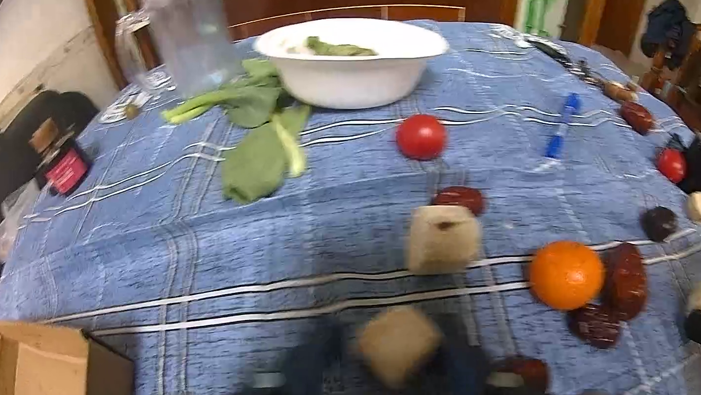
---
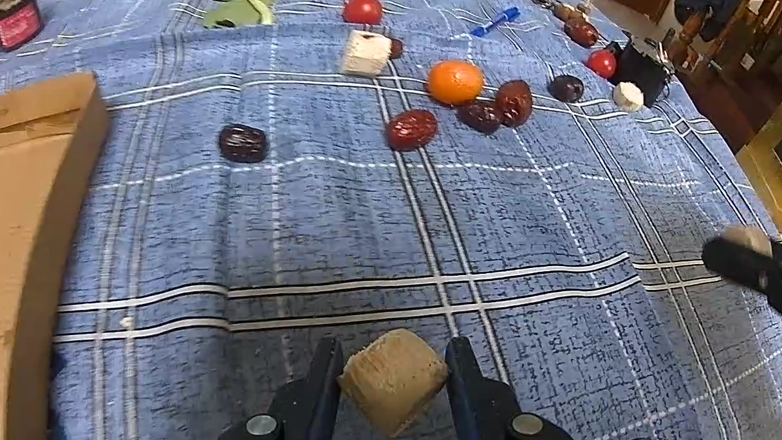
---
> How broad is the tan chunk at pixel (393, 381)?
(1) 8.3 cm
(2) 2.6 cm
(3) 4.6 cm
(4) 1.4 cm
2
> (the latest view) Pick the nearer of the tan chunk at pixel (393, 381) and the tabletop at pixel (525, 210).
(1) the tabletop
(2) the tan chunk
2
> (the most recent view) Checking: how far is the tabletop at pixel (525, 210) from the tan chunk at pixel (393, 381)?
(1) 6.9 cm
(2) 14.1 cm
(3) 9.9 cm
2
